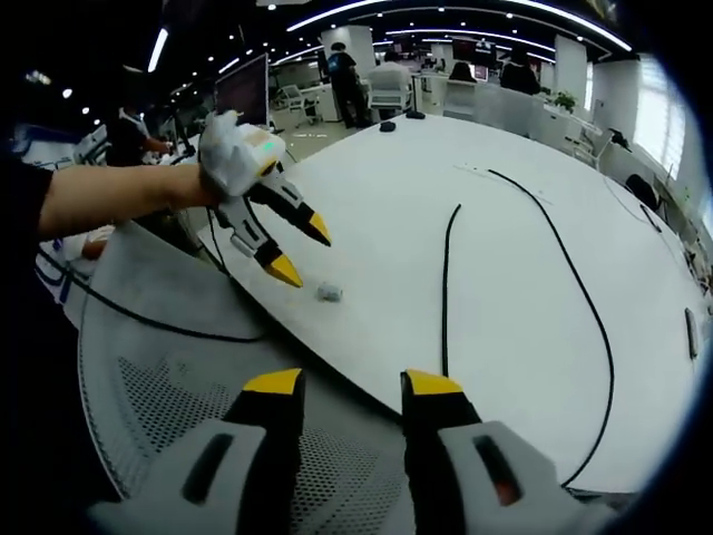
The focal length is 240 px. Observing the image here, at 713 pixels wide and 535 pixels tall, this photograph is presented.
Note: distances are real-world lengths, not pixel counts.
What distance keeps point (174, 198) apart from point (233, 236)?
0.086m

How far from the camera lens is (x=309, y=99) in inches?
146.79

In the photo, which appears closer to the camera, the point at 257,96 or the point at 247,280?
the point at 247,280

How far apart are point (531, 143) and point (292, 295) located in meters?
1.113

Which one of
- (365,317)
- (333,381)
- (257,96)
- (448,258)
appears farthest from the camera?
(257,96)

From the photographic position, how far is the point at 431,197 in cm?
47.0

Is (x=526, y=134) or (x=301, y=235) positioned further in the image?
(x=526, y=134)

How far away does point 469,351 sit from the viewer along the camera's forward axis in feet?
0.831

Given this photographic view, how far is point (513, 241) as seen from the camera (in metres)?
0.358

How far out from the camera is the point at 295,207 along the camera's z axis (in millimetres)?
267

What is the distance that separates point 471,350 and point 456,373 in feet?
0.121

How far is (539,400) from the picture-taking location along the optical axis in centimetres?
18.7

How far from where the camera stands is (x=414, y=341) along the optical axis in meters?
0.276

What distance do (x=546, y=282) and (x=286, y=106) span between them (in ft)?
17.700

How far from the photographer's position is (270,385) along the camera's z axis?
0.088 metres

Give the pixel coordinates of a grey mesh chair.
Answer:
(168, 391)

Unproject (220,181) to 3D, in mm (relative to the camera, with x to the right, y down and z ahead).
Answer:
(-123, -80, 174)

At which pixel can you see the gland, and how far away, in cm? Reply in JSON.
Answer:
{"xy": [330, 291], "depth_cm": 33.1}

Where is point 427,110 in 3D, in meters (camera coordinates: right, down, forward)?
(1.314, -2.983, 3.522)
